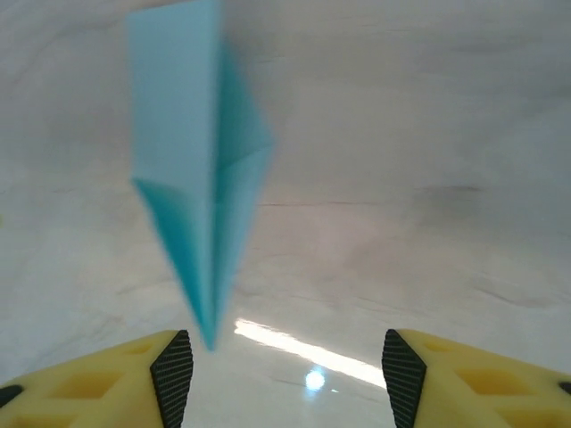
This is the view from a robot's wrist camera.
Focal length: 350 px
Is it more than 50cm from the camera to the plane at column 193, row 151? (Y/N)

N

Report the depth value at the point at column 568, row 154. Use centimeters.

14.2cm

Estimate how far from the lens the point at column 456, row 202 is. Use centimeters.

15.9cm

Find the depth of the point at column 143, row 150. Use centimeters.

23.4cm

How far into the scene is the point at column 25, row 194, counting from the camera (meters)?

0.288m

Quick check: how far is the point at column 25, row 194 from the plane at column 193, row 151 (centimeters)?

17.4cm

